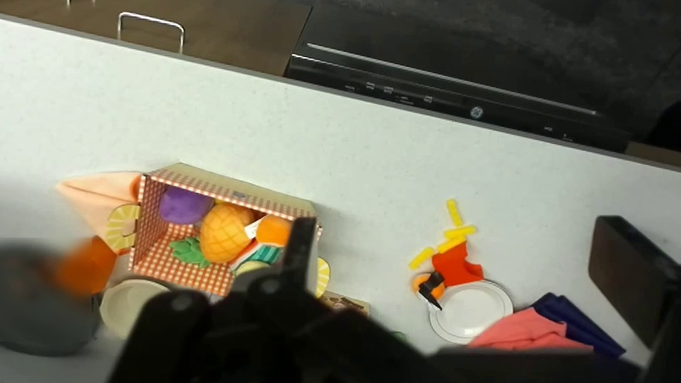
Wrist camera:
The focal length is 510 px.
Prompt: Along the viewing direction, how far away is pixel (215, 181)?
Response: 799 mm

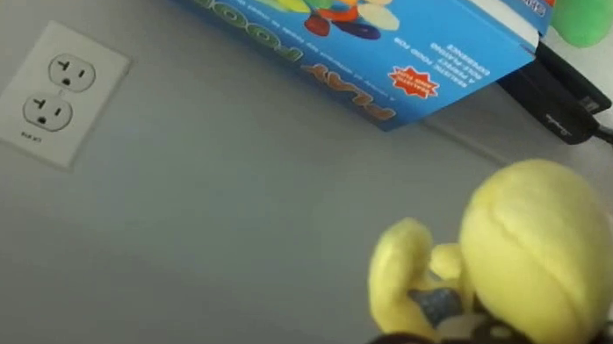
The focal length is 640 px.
Prompt: Along the viewing direction, how far away is pixel (448, 42)?
Response: 409 mm

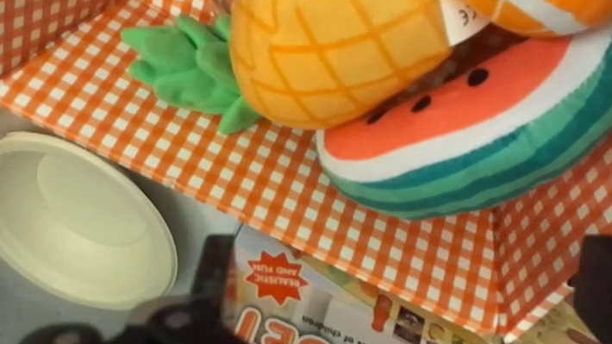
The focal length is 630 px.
Prompt: Along the viewing direction, how far away is pixel (296, 82)?
Response: 225 mm

